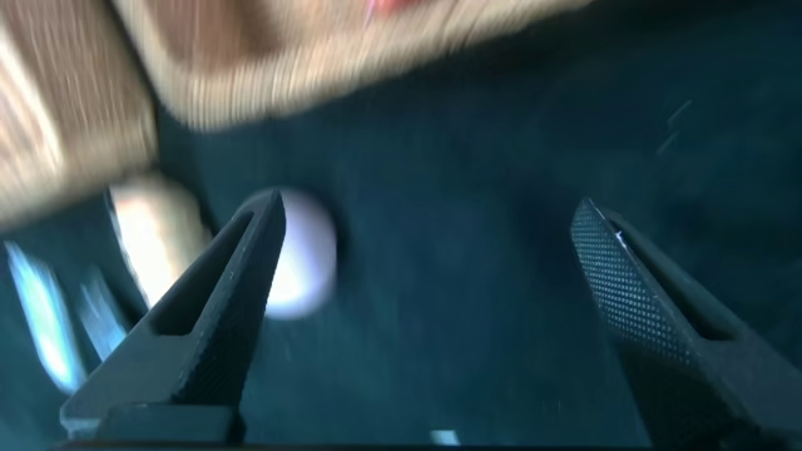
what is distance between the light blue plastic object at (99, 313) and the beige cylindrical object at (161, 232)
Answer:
15.7 centimetres.
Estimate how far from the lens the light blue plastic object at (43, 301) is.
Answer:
37.7 centimetres.
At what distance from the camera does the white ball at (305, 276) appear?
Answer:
24.6 centimetres.
